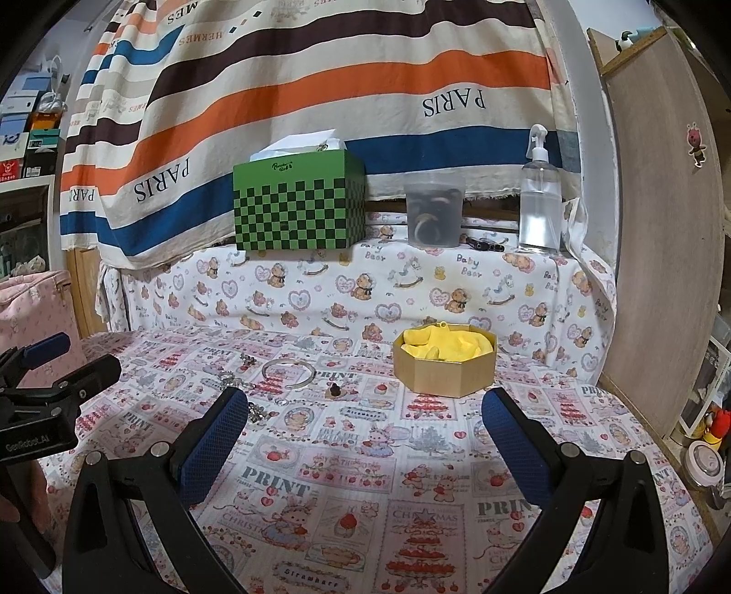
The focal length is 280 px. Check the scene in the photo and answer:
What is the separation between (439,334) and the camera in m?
0.357

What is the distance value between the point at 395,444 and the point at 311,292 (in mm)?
259

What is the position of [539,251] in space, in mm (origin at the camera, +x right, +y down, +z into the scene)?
(268, -87, 367)

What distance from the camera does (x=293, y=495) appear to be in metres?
0.163

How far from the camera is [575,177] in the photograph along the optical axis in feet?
0.991

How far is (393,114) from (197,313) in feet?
1.648

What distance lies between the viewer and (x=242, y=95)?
337mm

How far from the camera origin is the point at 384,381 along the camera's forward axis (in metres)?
0.313

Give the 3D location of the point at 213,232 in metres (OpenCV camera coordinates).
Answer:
(-0.270, -0.135, 0.433)

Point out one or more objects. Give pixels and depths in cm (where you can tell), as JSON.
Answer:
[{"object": "wooden panel", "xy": [662, 229]}, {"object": "silver bangle", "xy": [288, 373]}, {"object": "gold octagonal box", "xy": [444, 368], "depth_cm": 26.9}]

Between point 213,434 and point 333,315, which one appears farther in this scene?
point 333,315

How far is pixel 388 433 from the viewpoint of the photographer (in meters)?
0.231

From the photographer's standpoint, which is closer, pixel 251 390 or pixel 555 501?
pixel 555 501

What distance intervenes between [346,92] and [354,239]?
0.263m

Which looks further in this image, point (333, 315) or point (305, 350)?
point (333, 315)

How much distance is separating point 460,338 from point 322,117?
41.8 centimetres

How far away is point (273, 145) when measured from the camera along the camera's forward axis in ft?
1.229

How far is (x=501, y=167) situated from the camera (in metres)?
0.366
